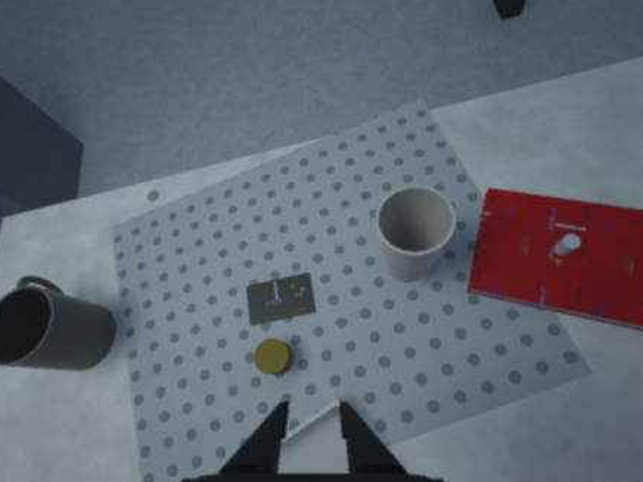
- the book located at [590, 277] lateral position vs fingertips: right 11 in
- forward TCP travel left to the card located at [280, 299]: 10 in
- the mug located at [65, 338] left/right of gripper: left
